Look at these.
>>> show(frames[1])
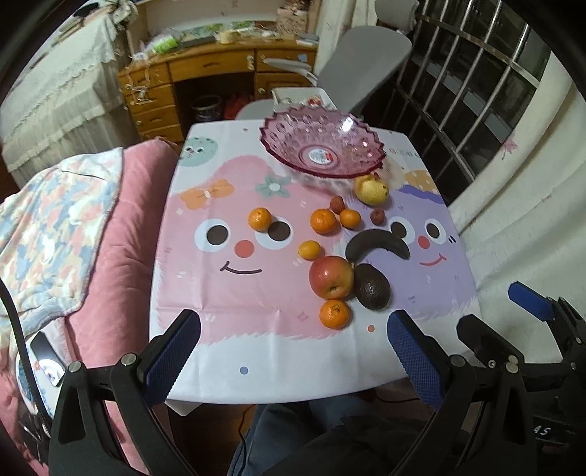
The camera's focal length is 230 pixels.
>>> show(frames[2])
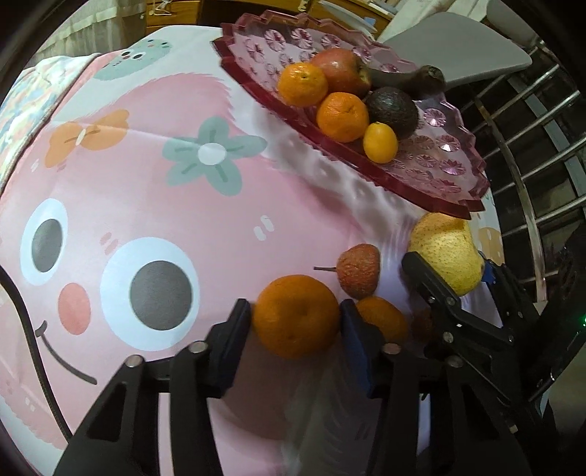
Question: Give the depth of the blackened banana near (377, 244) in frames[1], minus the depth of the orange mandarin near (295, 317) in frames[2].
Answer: 0.291 m

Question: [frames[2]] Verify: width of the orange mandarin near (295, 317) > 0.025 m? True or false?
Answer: true

